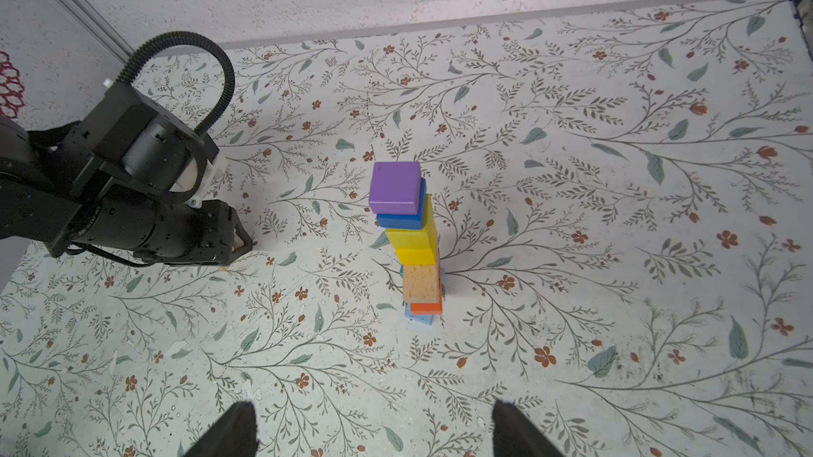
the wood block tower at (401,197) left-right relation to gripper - Right.
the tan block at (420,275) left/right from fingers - Right 4.1 centimeters.
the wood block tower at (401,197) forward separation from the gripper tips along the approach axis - 12.6 centimeters.
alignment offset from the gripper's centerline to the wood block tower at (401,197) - Right 1.9 centimeters; up 2.0 centimeters.
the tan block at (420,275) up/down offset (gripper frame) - Down 5.8 centimeters.
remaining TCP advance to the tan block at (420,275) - 16.4 centimeters.
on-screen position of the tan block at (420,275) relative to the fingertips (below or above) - Above.
